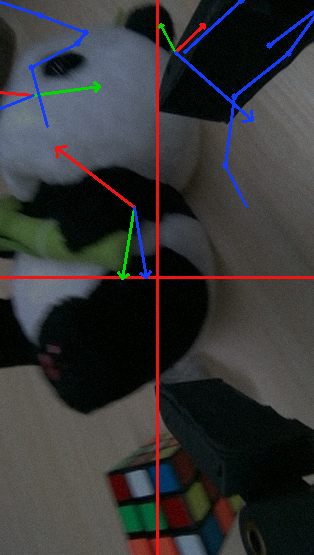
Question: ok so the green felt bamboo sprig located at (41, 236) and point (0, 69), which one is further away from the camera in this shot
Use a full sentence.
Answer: Out of the green felt bamboo sprig located at (41, 236) and point (0, 69), the one further from the camera is point (0, 69).

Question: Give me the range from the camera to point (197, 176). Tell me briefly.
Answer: Along the camera's viewing axis, point (197, 176) is 22.8 centimetres out.

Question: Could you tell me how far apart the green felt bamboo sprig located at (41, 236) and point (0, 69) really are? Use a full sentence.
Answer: A straight line from the green felt bamboo sprig located at (41, 236) to point (0, 69) would be 33.9 centimetres long.

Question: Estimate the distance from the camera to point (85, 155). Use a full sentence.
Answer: From the viewpoint of this photo, point (85, 155) is 15.5 centimetres away.

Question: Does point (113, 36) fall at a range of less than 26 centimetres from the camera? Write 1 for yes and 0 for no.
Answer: 1

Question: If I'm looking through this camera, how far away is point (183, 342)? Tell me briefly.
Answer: The distance between the lens and point (183, 342) is 15.1 centimetres.

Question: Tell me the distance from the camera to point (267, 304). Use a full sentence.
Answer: From the look of it, point (267, 304) is 19.9 centimetres from the camera.

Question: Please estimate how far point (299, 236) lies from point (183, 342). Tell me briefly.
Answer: The distance of point (299, 236) from point (183, 342) is about 10.2 centimetres.

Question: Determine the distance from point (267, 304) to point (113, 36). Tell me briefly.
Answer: The distance of point (267, 304) from point (113, 36) is about 18.0 centimetres.

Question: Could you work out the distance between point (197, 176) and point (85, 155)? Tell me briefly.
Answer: The distance of point (197, 176) from point (85, 155) is about 10.0 centimetres.

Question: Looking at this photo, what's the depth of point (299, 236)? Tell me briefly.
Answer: The depth of point (299, 236) is 18.9 centimetres.

